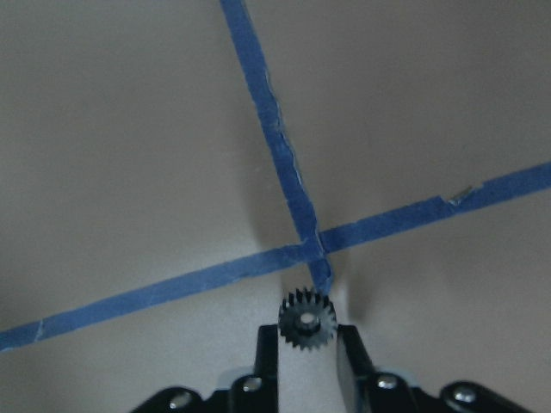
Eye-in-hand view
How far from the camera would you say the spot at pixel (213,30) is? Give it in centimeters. 16.1 cm
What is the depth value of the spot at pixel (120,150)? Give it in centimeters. 17.5 cm
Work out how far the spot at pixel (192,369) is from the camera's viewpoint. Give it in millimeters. 188 mm
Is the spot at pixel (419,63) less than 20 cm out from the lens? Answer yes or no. yes
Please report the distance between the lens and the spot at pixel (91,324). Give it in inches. 7.5 in
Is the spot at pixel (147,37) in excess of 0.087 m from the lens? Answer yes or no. yes
